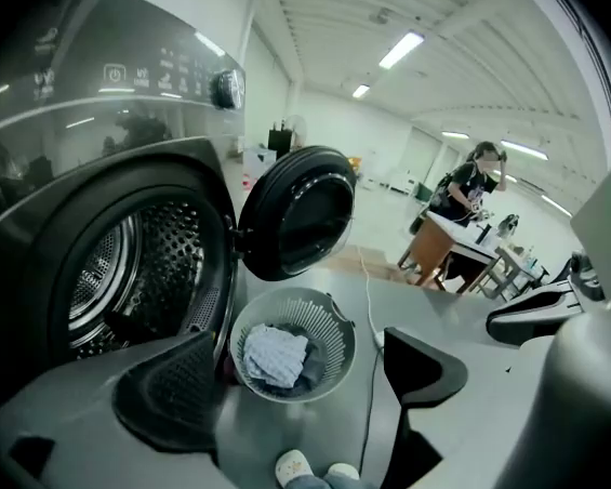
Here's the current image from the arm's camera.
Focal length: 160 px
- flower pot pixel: not in view
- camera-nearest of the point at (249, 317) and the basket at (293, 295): point at (249, 317)
